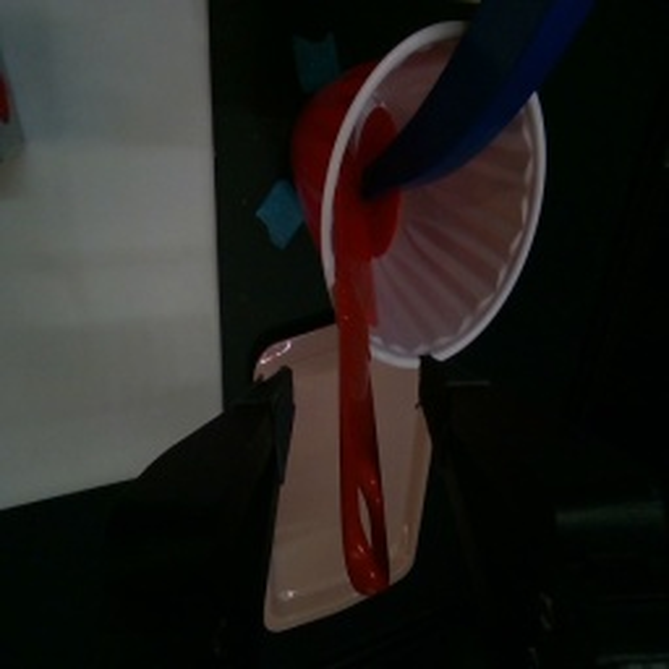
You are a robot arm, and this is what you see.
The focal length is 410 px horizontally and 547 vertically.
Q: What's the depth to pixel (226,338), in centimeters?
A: about 27 centimeters
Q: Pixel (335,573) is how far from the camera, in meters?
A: about 0.39 meters
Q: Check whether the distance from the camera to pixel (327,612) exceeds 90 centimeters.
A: nope
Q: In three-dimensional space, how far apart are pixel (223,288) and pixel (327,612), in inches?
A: about 11 inches
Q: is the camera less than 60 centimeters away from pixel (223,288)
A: yep
